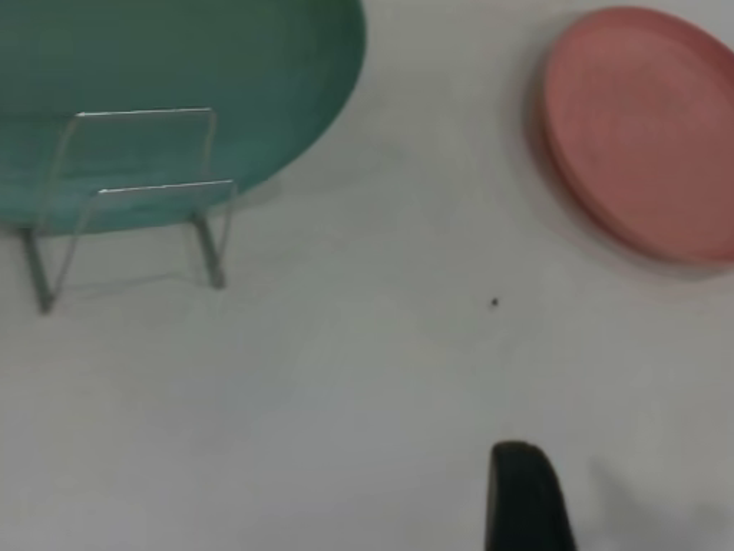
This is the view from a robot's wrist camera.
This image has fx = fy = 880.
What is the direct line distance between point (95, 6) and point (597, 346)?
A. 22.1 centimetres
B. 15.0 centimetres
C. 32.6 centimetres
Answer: C
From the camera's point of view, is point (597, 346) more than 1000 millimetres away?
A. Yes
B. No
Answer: B
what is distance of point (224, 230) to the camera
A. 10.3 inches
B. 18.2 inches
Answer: B
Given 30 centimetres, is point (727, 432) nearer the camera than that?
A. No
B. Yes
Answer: A
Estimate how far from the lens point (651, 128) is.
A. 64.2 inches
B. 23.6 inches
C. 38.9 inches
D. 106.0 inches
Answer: B
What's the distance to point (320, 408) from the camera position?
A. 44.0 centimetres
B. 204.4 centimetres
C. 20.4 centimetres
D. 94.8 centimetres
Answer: A
